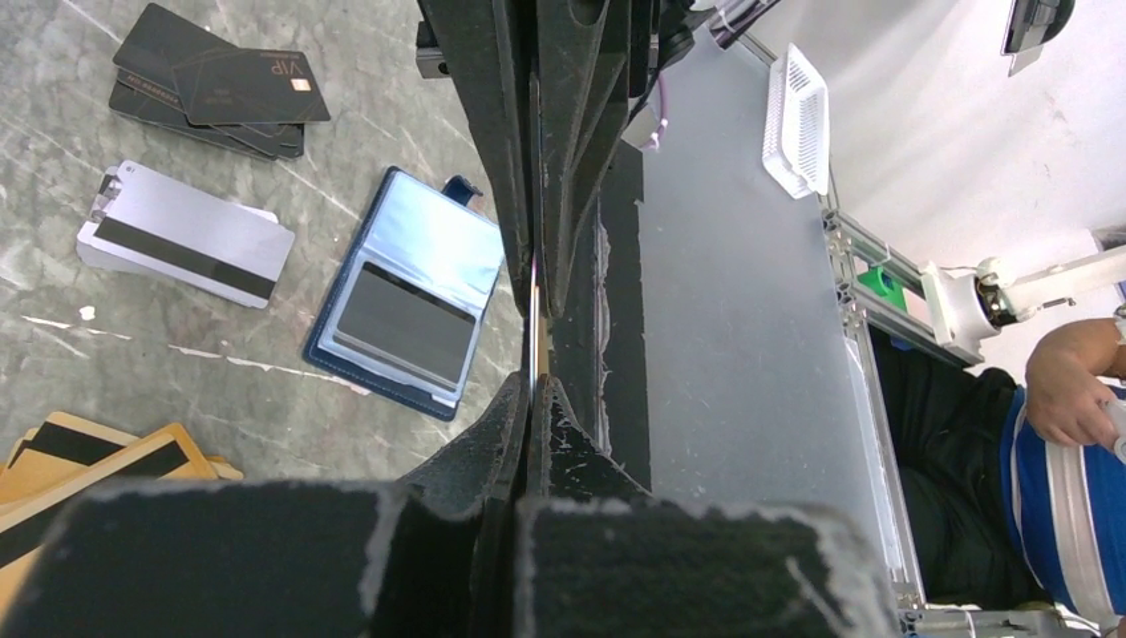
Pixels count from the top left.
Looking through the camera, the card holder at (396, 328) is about 14.4 inches away.
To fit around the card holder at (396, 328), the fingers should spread 4.0 inches.
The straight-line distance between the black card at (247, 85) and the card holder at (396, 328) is 7.1 inches.
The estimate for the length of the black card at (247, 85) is 3.2 inches.
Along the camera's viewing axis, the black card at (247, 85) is 14.1 inches out.
